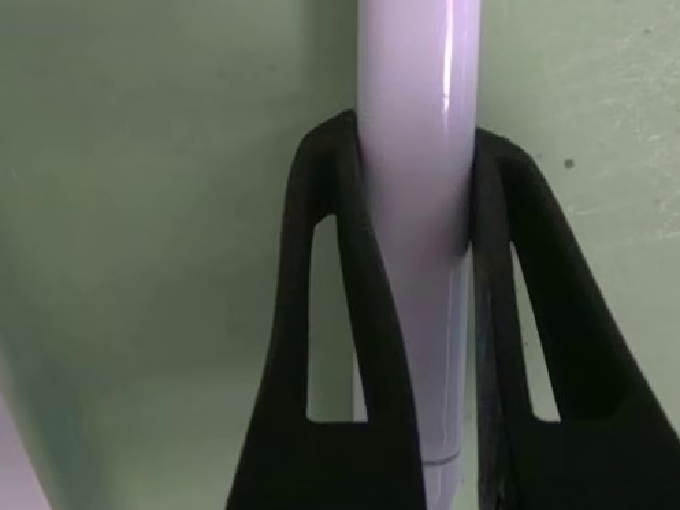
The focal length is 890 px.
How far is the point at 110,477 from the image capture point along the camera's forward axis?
145 millimetres

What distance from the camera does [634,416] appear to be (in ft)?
0.323

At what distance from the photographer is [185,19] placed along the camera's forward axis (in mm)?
122

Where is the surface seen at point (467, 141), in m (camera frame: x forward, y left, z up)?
(0.139, -0.020, 0.018)

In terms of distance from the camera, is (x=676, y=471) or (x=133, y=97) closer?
(x=676, y=471)

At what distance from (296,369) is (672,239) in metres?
0.064

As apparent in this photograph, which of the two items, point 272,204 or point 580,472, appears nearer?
point 580,472

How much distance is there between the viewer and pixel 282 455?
9.5cm

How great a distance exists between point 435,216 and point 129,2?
0.057 m

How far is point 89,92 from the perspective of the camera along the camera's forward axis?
0.125 metres

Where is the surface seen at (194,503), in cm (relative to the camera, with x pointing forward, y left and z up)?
(14.7, 2.4, -4.0)

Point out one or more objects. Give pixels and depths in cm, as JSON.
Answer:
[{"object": "slim white plastic marker", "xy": [422, 15], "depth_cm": 13.0}]

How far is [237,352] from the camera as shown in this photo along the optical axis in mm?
139

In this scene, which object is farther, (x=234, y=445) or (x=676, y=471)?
(x=234, y=445)

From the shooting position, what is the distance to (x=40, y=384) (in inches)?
5.49

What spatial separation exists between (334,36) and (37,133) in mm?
45

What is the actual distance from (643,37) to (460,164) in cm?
3.3

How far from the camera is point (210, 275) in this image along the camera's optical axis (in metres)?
0.134
